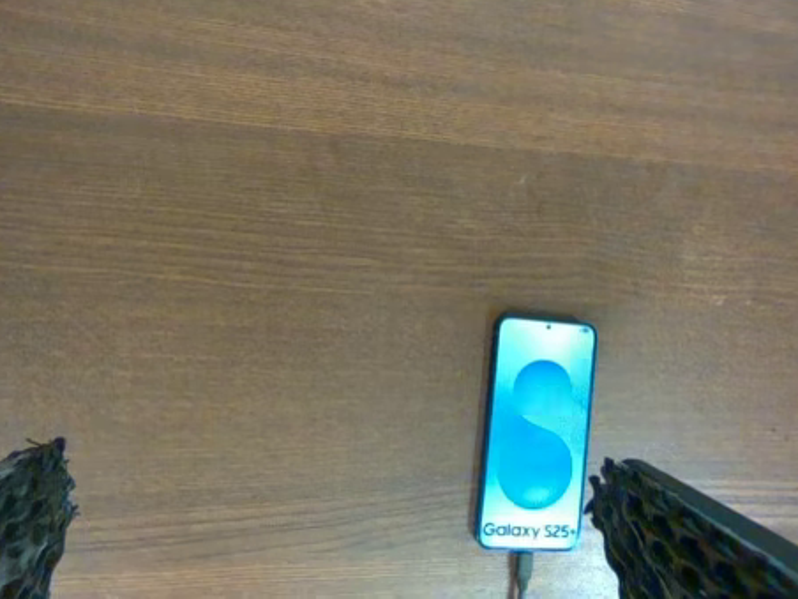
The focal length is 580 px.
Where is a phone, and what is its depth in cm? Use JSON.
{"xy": [542, 366], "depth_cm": 39.6}
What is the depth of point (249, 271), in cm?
36.8
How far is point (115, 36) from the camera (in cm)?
35.5
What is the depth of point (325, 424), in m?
0.374
